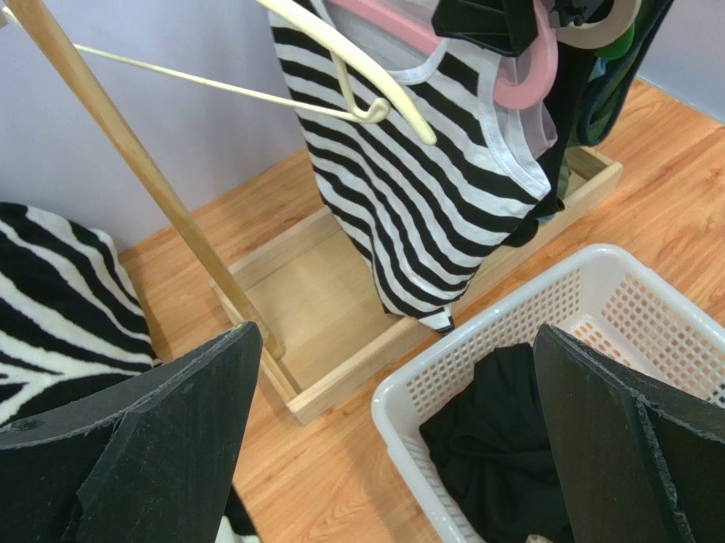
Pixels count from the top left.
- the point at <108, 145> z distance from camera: 692 millimetres
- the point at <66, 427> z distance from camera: 76 millimetres
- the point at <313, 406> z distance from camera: 583 millimetres
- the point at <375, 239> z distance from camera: 516 millimetres
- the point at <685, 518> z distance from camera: 67 millimetres
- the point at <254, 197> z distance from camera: 836 millimetres
